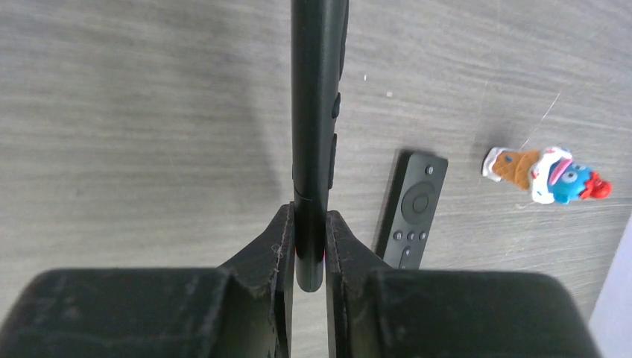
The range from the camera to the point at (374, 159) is 0.221 m.
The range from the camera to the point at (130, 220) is 0.166 m.
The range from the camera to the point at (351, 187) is 0.219 m.
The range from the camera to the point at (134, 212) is 0.166 m.
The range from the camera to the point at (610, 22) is 0.289 m.
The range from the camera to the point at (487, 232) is 0.297 m.
